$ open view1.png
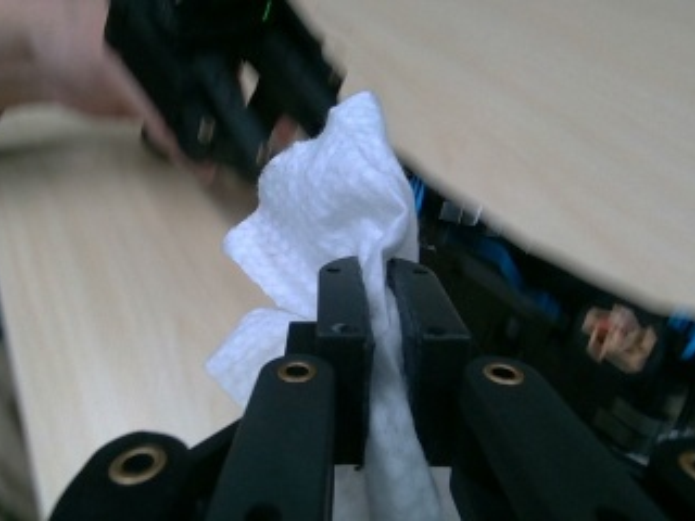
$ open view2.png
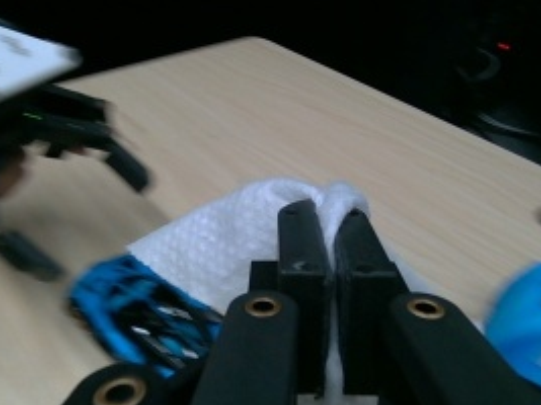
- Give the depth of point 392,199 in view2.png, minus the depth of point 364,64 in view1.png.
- 73mm
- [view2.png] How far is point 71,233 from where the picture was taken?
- 359mm
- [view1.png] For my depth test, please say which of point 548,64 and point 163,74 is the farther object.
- point 548,64
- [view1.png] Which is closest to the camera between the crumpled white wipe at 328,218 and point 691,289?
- the crumpled white wipe at 328,218
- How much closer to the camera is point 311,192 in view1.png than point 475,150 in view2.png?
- 398mm
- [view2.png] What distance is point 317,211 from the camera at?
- 94mm
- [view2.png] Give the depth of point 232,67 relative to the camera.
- 630mm
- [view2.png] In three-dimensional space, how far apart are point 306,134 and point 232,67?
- 200mm
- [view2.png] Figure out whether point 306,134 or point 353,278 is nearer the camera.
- point 353,278
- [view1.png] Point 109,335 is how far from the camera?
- 201mm
